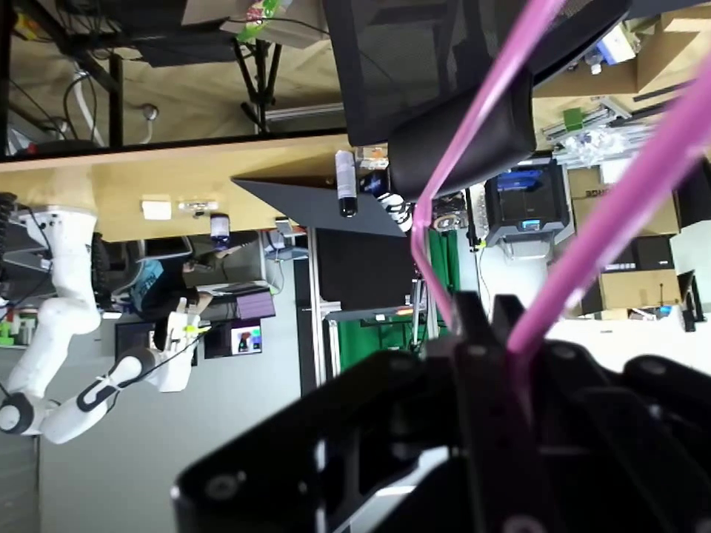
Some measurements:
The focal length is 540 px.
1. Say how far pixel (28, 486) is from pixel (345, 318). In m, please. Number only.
3.28
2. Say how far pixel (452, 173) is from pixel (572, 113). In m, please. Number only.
2.63
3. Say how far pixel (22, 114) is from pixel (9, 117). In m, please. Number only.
0.11
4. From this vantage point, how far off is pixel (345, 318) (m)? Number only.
2.82
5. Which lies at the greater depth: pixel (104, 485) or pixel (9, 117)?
pixel (104, 485)
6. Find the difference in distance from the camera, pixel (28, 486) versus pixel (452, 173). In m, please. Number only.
3.58
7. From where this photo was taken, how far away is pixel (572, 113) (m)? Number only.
3.08
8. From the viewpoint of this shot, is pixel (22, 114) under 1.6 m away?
No
